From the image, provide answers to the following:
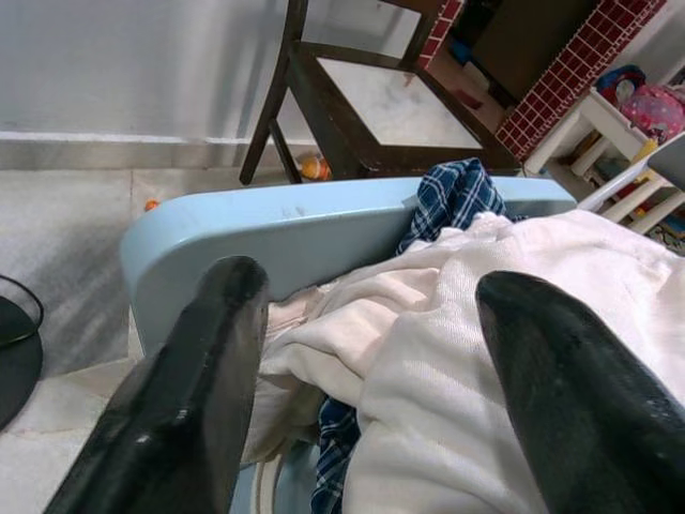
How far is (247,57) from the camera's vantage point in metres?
0.943

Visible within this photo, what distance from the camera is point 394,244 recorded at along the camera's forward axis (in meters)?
0.282

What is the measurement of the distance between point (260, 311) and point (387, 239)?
18.5 centimetres

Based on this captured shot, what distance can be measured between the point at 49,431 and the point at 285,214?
695 millimetres

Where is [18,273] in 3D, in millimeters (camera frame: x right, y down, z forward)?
(-596, 36, 788)

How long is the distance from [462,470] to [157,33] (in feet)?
3.064

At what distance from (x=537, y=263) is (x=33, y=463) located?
77.9 centimetres

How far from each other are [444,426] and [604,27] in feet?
6.063

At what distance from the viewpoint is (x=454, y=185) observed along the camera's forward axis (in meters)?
0.266

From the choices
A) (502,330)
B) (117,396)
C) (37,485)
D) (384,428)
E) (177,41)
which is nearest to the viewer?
(117,396)

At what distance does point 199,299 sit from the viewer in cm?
8.0

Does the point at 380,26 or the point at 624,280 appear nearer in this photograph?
the point at 624,280

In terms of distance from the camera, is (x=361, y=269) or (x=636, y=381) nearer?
(x=636, y=381)

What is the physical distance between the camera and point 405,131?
794 millimetres

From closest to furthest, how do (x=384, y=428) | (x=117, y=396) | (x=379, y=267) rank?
(x=117, y=396) < (x=384, y=428) < (x=379, y=267)

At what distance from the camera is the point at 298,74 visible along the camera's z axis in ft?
2.623

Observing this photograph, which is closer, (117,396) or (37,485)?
(117,396)

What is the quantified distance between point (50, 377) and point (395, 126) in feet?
2.406

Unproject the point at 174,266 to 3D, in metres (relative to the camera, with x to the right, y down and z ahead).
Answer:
(-0.079, 0.005, 0.201)

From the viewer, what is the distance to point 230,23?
0.871m

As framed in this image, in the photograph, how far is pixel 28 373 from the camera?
0.700 metres

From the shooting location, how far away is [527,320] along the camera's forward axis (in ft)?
0.262

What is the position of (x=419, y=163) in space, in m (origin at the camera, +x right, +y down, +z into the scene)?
(0.123, -0.151, 0.720)
